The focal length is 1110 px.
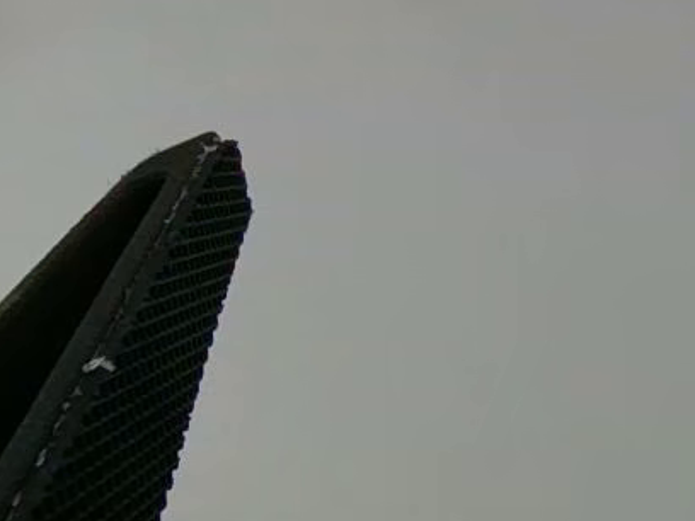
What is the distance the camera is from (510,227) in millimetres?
328

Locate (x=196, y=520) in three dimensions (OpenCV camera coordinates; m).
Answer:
(-0.032, 0.057, 0.261)

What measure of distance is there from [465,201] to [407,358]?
66 millimetres

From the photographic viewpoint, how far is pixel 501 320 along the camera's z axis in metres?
0.299

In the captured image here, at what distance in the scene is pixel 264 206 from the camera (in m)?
0.344

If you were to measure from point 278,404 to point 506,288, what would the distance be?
0.229 ft

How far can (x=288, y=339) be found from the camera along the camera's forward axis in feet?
0.987

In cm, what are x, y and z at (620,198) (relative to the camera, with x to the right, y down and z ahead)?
(8.4, -1.9, 33.3)

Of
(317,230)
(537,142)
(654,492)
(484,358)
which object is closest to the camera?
(654,492)

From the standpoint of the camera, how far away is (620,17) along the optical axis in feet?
1.364

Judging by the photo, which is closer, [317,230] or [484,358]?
[484,358]

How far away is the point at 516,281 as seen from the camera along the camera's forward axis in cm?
31.0

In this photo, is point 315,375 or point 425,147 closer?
point 315,375

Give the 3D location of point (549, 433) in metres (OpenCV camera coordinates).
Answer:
(0.050, 0.042, 0.269)

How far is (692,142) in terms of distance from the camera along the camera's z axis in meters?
0.352

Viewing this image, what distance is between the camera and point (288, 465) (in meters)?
0.270

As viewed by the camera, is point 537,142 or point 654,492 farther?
point 537,142

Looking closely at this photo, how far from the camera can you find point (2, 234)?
0.343m

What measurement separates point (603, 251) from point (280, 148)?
0.367 feet

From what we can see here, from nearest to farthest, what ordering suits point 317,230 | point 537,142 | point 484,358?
point 484,358 < point 317,230 < point 537,142

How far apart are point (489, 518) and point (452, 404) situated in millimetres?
35

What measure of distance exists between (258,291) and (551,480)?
0.332ft

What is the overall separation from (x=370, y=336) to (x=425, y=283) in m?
0.025
